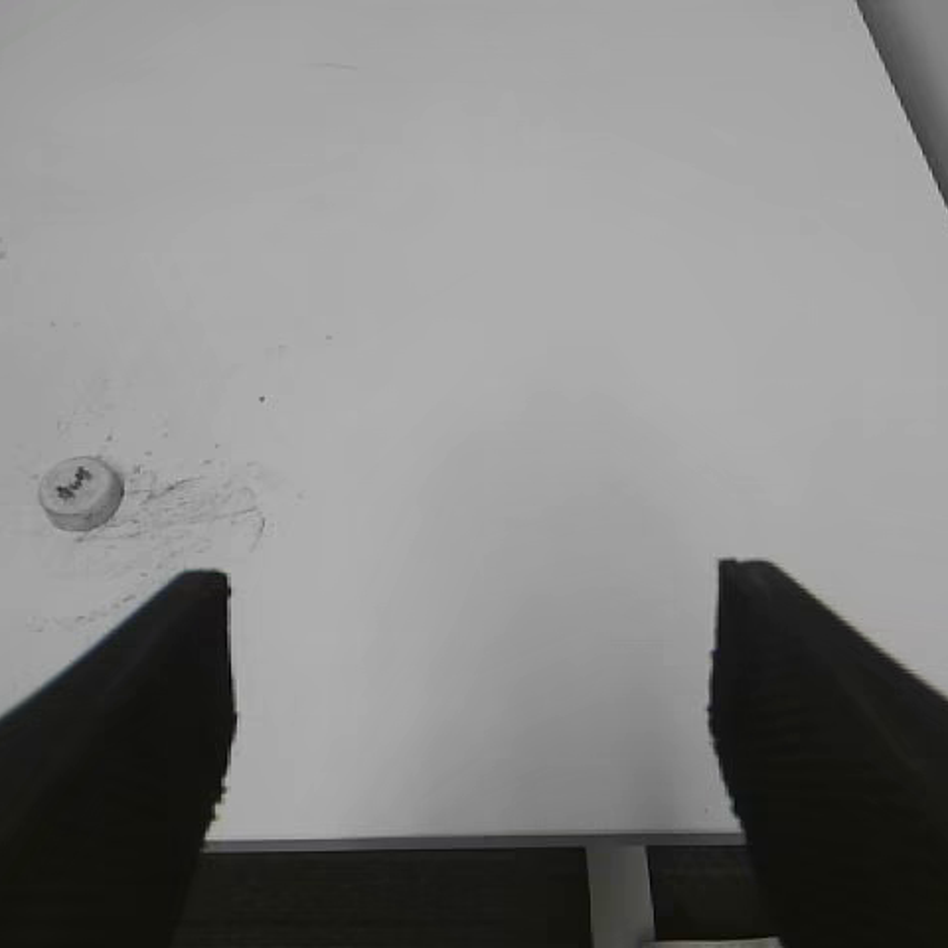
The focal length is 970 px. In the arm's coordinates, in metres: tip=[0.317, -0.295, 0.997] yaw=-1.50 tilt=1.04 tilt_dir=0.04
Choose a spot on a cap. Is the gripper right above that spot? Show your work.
Cap: at (81, 490)
Going straight down, the gripper lands at: (431, 936)
Gap right in the image ≈ -0.139 m
Gap up in the image ≈ 0.157 m
Image right, in the arm's axes = (cos(yaw), sin(yaw)) = (cos(-1.50), sin(-1.50)) = (0.071, -0.997)
Image up, in the arm's axes = (-sin(yaw), cos(yaw)) = (0.997, 0.071)
Move = gap right * image right + gap up * image up = -0.139 * (0.071, -0.997) + 0.157 * (0.997, 0.071) = (0.147, 0.150) m
Target = tip + move = (0.317, -0.295) + (0.147, 0.150) = (0.464, -0.145) m
Length of the move = sqrt(0.147^2 + 0.150^2) = 0.210 m
Lined up (within 0.02 m)? 0.210 >= 0.02, so no
